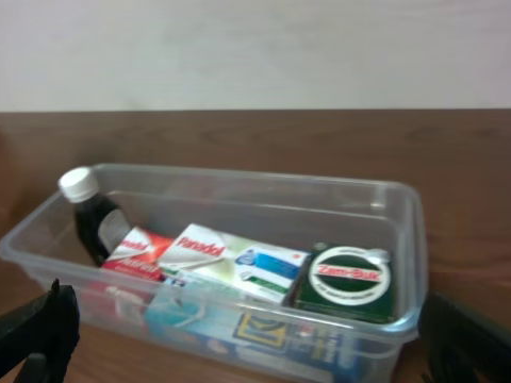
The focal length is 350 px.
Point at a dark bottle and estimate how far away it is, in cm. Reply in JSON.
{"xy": [103, 227], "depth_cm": 34.0}
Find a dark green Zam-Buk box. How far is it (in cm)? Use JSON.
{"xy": [347, 280], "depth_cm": 25.2}
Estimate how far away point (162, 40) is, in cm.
63.1
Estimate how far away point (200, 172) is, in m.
0.333
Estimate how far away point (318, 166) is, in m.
0.470
